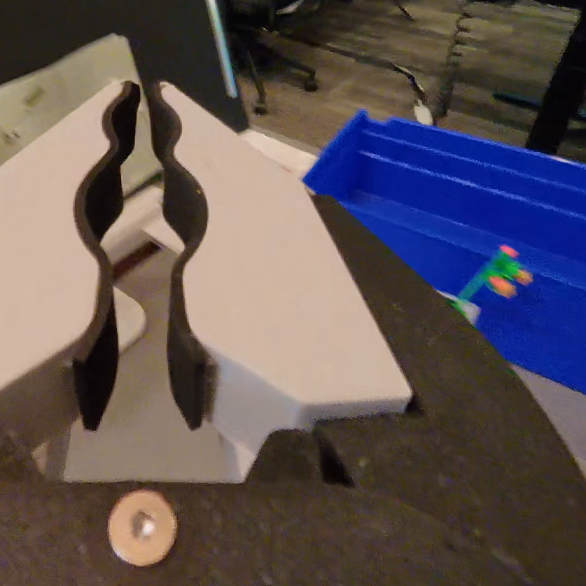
camera to the spot at pixel x=201, y=192 distance pls
Use a full sentence. From where the picture was taken, the spot at pixel x=201, y=192 is about 9.6 centimeters away.
Which one's further back, the spot at pixel x=255, y=86 or the spot at pixel x=328, y=248? Use a full sentence. From the camera's viewpoint, the farther of the spot at pixel x=255, y=86 and the spot at pixel x=328, y=248 is the spot at pixel x=255, y=86.
What depth does the camera see the spot at pixel x=559, y=381 at? Use a full sentence. The z-distance from the camera to the spot at pixel x=559, y=381 is 55.0 centimeters.
How distant is the spot at pixel x=365, y=292 from the spot at pixel x=241, y=353? Use a full sentence. The spot at pixel x=365, y=292 lies at a distance from the spot at pixel x=241, y=353 of about 2.1 centimeters.
How much farther into the scene does the spot at pixel x=449, y=190 lie than the spot at pixel x=241, y=353? Use a full sentence. Seen from the camera, the spot at pixel x=449, y=190 lies further off than the spot at pixel x=241, y=353 by about 60.1 centimeters.
How far does the spot at pixel x=365, y=292 lie from the point of view of this shot? Use a full sentence. The spot at pixel x=365, y=292 appears at a camera distance of 8.6 centimeters.
